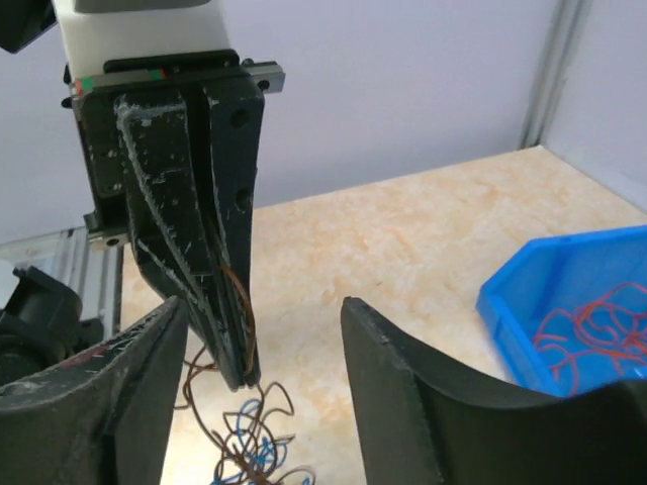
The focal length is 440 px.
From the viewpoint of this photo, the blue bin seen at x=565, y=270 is 42.0 cm away.
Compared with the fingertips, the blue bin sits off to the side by 28.3 cm to the right.
